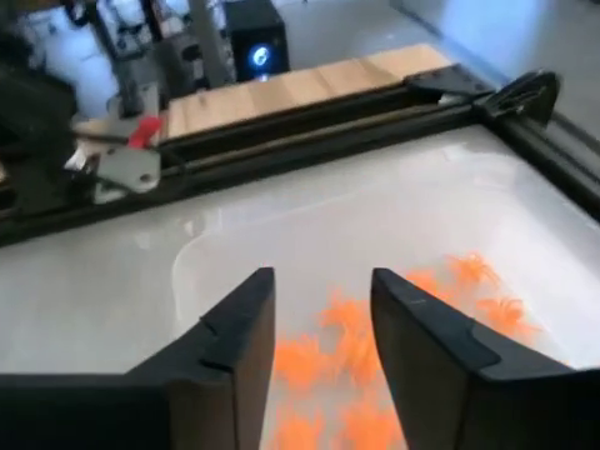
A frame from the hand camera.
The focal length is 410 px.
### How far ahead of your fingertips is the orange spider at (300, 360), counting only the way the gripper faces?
~82 mm

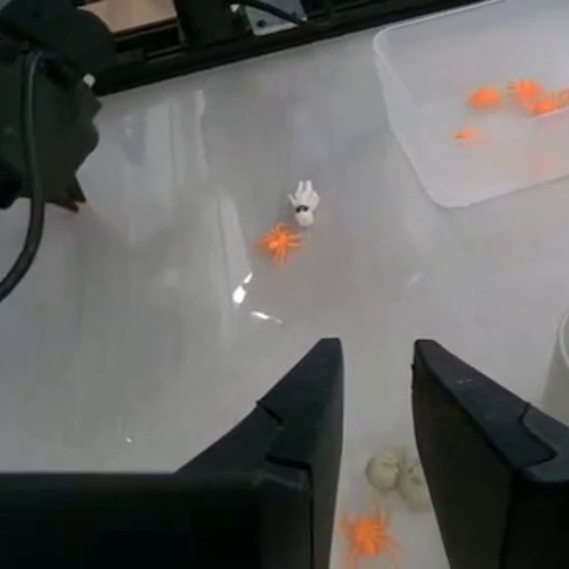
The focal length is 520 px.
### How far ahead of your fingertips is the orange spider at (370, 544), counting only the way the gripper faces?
~82 mm

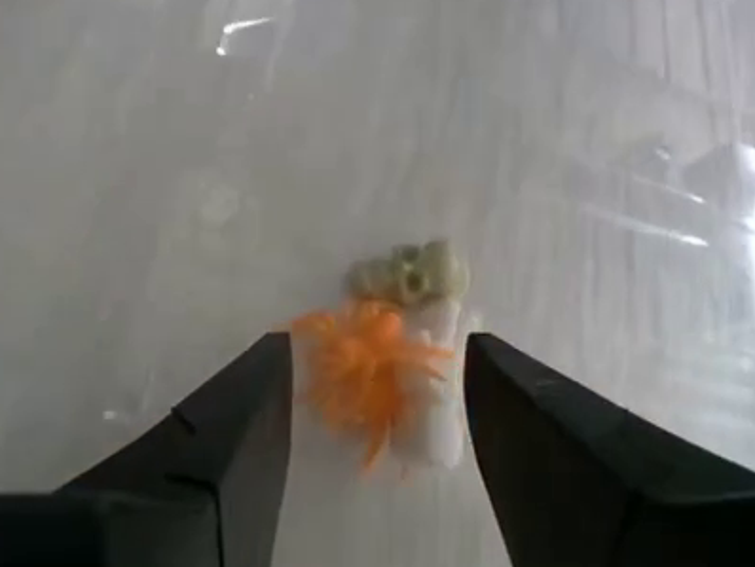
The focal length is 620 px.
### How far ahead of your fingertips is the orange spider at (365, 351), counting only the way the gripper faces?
~15 mm

